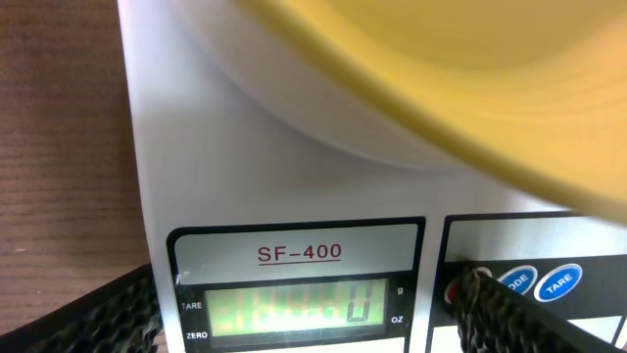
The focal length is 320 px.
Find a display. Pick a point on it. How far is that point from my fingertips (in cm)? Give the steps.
Where the fingertips would meet: at (312, 289), depth ≈ 9.5 cm
Display: at (334, 304), depth ≈ 9.1 cm
Forward = object depth - fingertip depth = 9.1 - 9.5 = -0.4 cm
Right of the fingertips ≈ 0.6 cm
Down from the fingertips ≈ 0.3 cm
Straight-line distance = sqrt(forward^2 + right^2 + down^2) = sqrt((-0.4)^2 + 0.6^2 + 0.3^2) = 0.8 cm
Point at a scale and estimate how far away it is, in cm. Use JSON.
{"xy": [301, 234], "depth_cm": 8.3}
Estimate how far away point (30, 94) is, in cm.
9.0
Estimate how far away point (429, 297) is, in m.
0.09
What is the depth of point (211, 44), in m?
0.07
